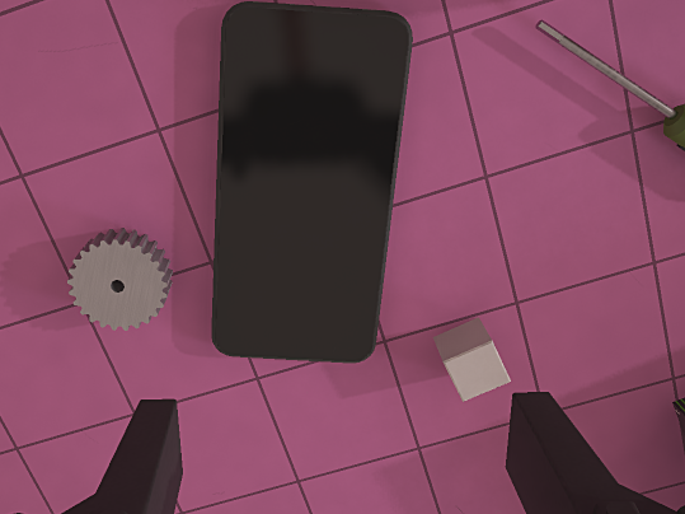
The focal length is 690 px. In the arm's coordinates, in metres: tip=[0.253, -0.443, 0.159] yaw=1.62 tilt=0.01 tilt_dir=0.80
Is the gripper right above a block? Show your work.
Block: at (472, 359)
Where the gripper would land: (319, 237)
Offset right in the picture ≈ 0.061 m
Offset up in the picture ≈ -0.048 m
Picture right, in the arm's axes = (cos(yaw), sin(yaw)) = (cos(1.62), sin(1.62)) = (-0.049, 0.999)
Picture up, in the arm's axes = (-sin(yaw), cos(yaw)) = (-0.999, -0.049)
Move = offset right · picture right + offset up · picture up = 0.061 · (-0.049, 0.999) + (-0.048) · (-0.999, -0.049) = (0.045, 0.063) m
New position = tip + move = (0.253, -0.443) + (0.045, 0.063) = (0.298, -0.380) m
Length of the move = √(0.045² + 0.063²) = 0.077 m
Lined up (within 0.02 m)? 0.077 ≥ 0.02, so no
